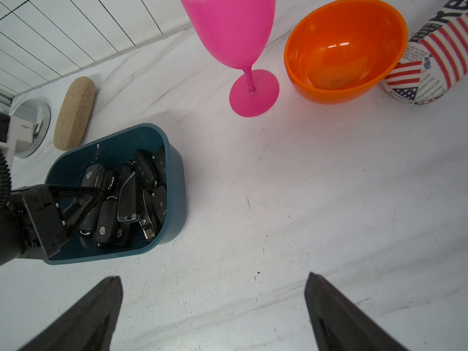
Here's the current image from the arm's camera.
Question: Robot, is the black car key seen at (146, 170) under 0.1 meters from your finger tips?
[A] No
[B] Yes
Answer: [A]

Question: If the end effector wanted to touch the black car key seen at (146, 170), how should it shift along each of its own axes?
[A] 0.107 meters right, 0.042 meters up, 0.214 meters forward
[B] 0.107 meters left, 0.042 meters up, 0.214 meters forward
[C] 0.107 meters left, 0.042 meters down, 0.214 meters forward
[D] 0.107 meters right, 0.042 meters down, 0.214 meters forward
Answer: [C]

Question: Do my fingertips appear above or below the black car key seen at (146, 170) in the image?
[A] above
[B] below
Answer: [B]

